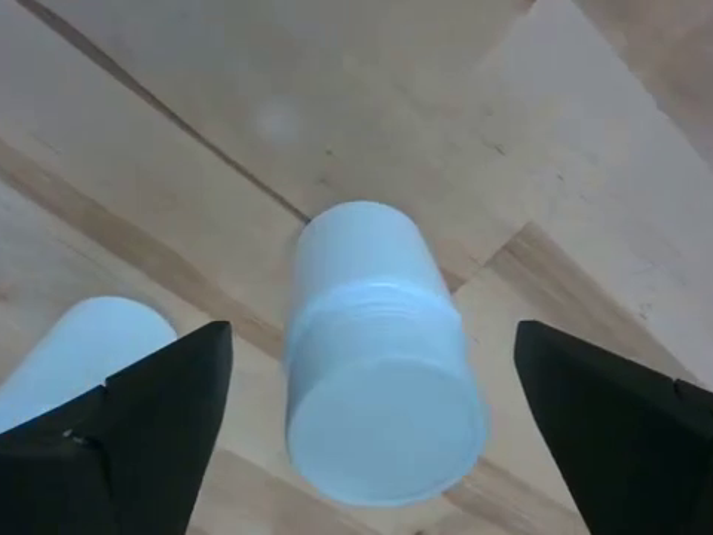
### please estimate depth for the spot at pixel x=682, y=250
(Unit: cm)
15.2

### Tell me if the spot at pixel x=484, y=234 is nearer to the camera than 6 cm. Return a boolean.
false

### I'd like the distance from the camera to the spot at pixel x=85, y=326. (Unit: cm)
13.2

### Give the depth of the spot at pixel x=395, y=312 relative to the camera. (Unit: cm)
8.6

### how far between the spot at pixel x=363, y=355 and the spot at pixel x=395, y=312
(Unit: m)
0.013

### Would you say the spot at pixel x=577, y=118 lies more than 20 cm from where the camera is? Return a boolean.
false

